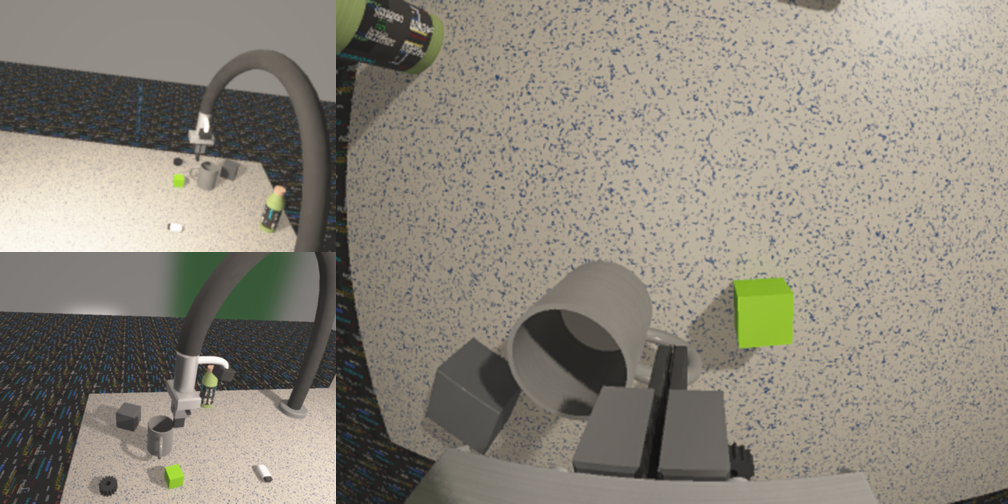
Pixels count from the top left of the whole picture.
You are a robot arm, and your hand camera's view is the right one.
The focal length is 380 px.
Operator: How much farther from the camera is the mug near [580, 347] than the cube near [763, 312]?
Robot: Roughly 39 mm.
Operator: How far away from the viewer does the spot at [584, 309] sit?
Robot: Roughly 176 mm.
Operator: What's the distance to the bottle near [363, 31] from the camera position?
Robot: Roughly 151 mm.
